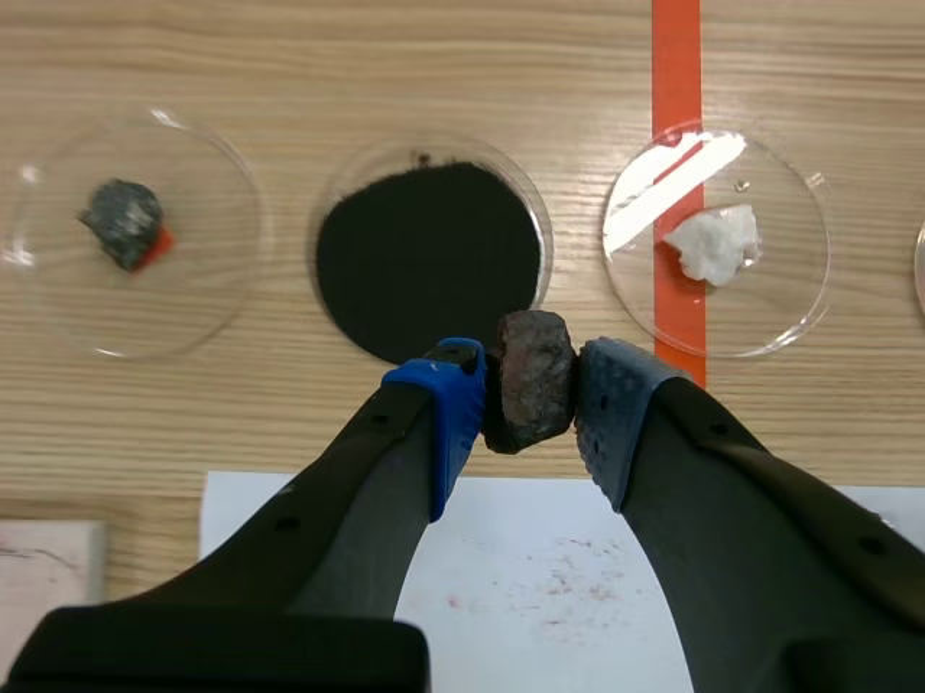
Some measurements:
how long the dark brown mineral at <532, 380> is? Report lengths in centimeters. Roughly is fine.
3 cm.
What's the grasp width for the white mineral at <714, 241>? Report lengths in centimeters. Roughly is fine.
3 cm.
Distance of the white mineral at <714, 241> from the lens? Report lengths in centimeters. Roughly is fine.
20 cm.
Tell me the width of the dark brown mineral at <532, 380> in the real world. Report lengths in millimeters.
20 mm.
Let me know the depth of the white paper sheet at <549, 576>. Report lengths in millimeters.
201 mm.
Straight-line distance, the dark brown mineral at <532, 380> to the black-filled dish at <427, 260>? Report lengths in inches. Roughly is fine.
4 in.
